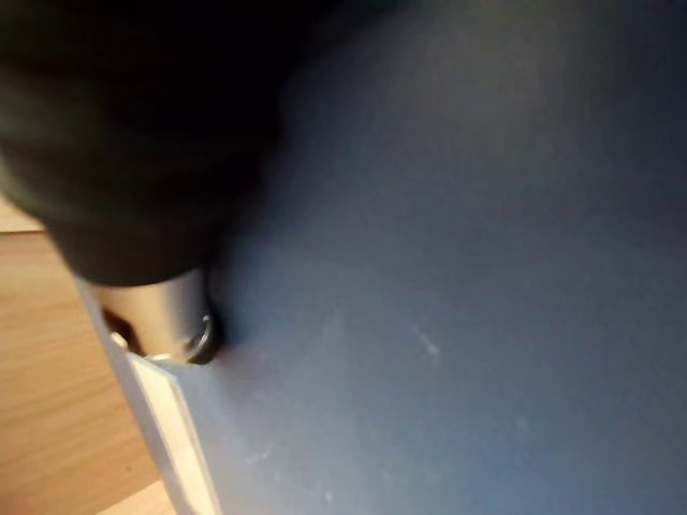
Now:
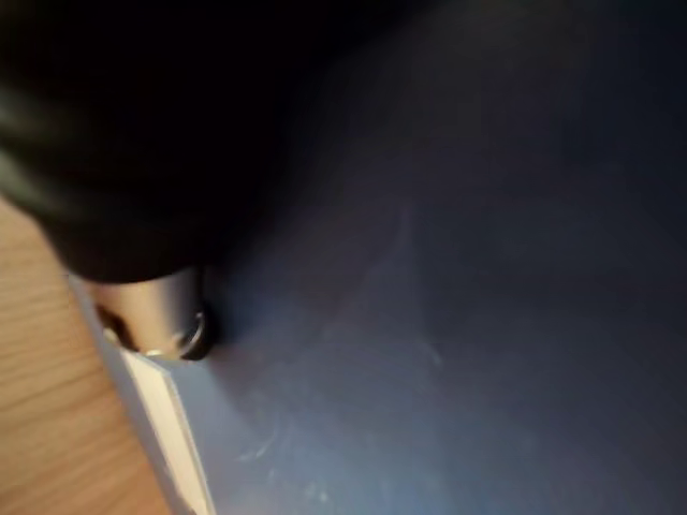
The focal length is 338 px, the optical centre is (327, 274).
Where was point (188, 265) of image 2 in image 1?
on the gripper
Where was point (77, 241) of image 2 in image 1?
on the gripper
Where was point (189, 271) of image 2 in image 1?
on the gripper
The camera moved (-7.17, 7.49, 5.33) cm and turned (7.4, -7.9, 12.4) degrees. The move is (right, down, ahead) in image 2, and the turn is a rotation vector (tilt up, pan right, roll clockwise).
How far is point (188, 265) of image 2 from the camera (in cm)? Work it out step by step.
Match in image 1: it moves with the camera, so can't triangulate
Estimated depth ≈ 9.6 cm
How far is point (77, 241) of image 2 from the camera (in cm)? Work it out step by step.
Match in image 1: it moves with the camera, so can't triangulate
Estimated depth ≈ 8.5 cm
